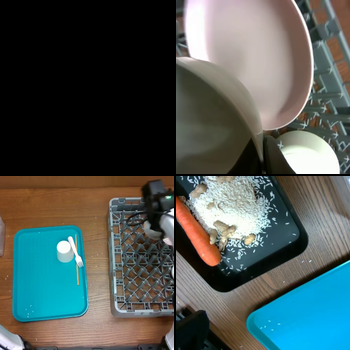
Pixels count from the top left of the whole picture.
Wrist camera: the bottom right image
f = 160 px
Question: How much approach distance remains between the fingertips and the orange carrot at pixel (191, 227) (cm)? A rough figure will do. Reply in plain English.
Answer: That'd be 17cm.

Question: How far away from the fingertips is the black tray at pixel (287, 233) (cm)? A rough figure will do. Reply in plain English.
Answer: I estimate 19cm.

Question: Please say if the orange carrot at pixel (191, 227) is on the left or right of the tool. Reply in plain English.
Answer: Left, judging by the image.

